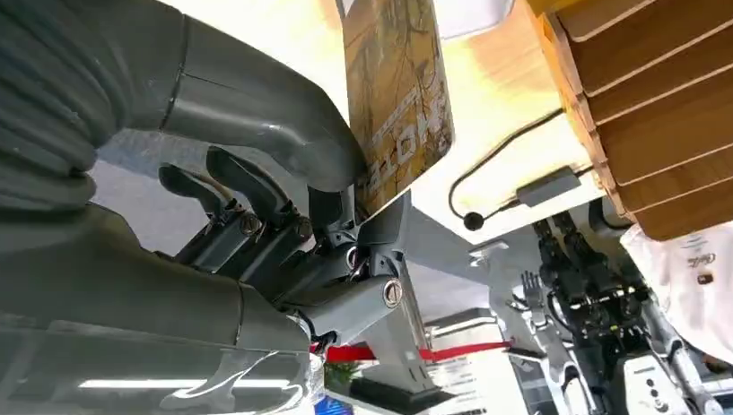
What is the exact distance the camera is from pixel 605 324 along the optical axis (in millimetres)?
1824

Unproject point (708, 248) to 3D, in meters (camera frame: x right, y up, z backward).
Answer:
(0.758, -0.092, -0.854)

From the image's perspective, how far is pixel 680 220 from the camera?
252mm

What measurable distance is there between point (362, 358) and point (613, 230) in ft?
2.877

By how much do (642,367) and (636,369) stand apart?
0.096ft

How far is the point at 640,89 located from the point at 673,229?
0.113 m

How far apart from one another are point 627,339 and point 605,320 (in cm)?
14.2

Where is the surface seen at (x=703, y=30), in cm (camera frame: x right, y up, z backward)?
(14.6, 7.7, -16.7)

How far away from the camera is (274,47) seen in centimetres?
24.0

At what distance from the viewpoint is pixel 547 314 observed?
1.897 metres

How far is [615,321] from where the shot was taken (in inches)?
73.21

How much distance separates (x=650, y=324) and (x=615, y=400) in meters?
0.460

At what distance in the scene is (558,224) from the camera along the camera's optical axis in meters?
2.148

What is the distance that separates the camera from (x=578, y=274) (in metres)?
1.954

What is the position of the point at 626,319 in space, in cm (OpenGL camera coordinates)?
(124.7, -53.8, -184.6)

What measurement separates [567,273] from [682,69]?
6.579 ft

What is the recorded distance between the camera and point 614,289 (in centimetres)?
193.9

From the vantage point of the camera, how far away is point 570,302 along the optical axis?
1.913 metres
